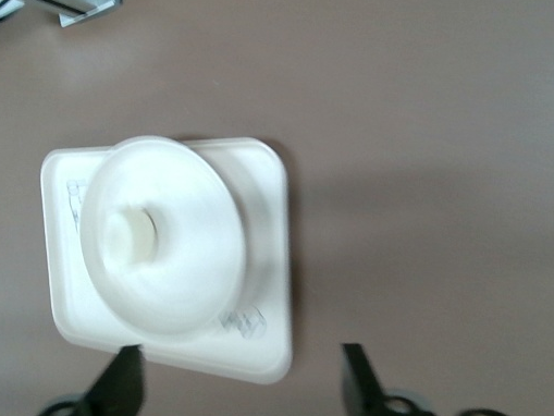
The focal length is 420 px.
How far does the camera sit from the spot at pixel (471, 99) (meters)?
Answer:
Around 0.30 m
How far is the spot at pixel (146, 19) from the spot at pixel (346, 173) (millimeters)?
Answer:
Around 252 mm
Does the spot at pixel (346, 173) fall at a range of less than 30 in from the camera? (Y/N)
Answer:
Y
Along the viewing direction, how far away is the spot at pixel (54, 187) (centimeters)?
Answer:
Around 48 cm
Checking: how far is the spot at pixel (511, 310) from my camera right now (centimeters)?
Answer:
Around 31 cm
